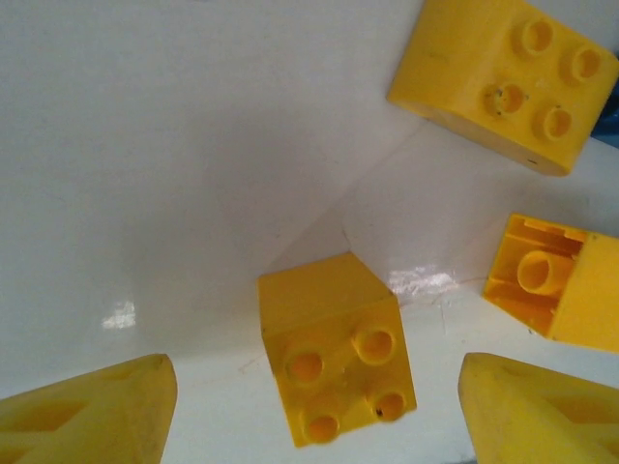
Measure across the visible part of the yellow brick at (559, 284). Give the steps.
Real span ≈ 3.1 cm
Opposite edges: (547, 337), (573, 228)
Apparent span = √((573 − 547)² + (337 − 228)²) = 112 px
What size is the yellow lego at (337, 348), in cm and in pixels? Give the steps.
Real span ≈ 4.7 cm
Opposite edges: (314, 263), (358, 426)
Apparent span = √((358 − 314)² + (426 − 263)²) = 169 px
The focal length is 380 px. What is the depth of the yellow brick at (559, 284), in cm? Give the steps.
Depth = focal length × real span ÷ apparent span = 380 × 3.1 ÷ 112 = 10.5 cm
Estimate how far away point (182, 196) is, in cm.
10.9
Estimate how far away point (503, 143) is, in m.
0.11
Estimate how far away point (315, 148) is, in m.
0.11
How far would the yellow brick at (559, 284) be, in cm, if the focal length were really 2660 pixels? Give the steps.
Depth = focal length × real span ÷ apparent span = 2660 × 3.1 ÷ 112 = 73.6 cm
